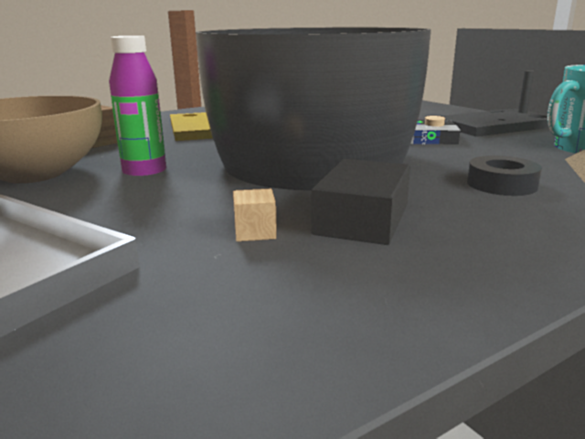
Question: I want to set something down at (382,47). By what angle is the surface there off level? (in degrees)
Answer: 90

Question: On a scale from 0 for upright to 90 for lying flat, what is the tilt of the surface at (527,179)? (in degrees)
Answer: 0

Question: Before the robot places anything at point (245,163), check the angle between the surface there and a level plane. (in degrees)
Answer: 74

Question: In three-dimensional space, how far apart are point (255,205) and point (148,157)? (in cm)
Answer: 19.4

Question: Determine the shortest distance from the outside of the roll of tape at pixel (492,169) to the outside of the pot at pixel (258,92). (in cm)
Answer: 5.6

